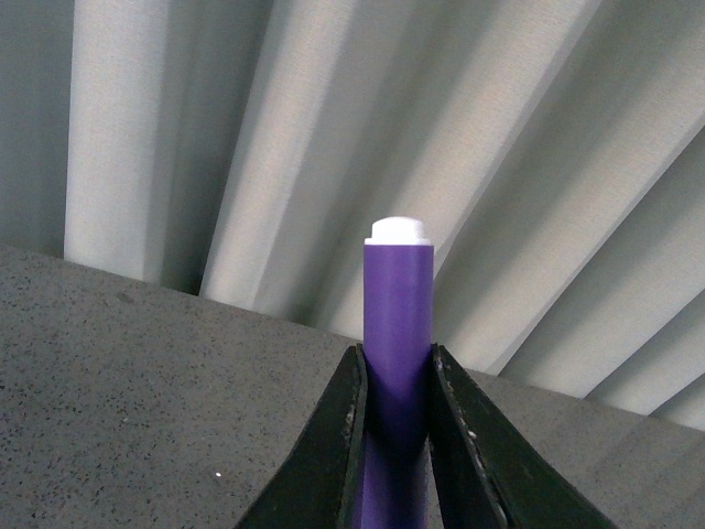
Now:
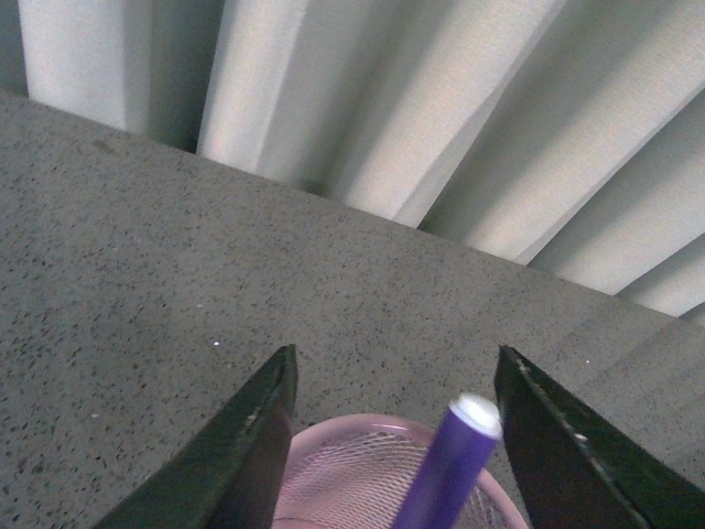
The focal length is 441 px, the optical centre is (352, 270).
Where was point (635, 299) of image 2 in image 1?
[603, 400]
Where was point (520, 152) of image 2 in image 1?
[478, 281]
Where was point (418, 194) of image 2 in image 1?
hidden
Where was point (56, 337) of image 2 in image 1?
[83, 478]
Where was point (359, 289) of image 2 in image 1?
hidden
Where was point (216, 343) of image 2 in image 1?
[217, 474]
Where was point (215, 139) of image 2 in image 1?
[218, 279]
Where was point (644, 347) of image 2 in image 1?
[615, 449]
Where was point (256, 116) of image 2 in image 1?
[252, 266]
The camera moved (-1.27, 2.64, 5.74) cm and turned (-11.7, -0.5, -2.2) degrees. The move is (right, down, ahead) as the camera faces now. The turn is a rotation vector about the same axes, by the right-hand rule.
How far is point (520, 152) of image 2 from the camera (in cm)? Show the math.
Match in image 1: (478, 281)
Lens distortion: small
Without the rotation = (478, 281) rotated by (11.7, 0.5, 2.2) degrees = (485, 195)
Parallax in y = 195 - 152 = 43 px
Pixels from centre = 195 - 270 = -75 px
Depth = (focal length * move down - pixels from centre * move ahead) / parallax = (441 * 2.64 - (-75) * 5.74) / 43 = (1164.24 - (-430.5)) / 43 = 1594.74 / 43 = 37.1 cm
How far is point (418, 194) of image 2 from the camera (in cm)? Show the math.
Match in image 1: hidden, so can't triangulate
Estimated depth: about 35.5 cm
